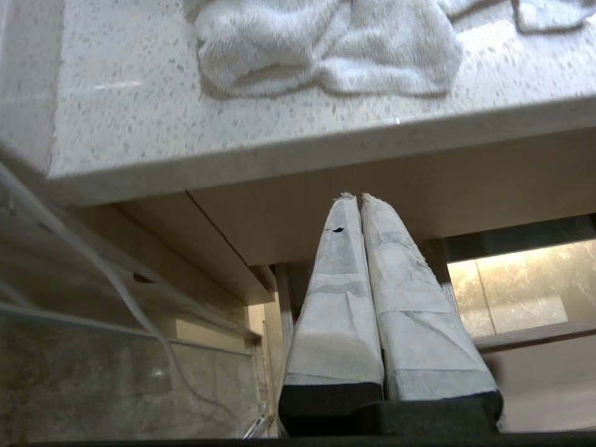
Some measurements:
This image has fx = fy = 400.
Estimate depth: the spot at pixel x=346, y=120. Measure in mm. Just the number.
224

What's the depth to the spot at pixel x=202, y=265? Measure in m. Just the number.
0.513

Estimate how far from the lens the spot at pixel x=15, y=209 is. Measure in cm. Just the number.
21.6

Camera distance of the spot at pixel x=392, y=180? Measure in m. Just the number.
0.354

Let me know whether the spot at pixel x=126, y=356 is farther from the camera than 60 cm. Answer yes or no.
No

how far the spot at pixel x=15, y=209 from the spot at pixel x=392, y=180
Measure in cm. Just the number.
27.2

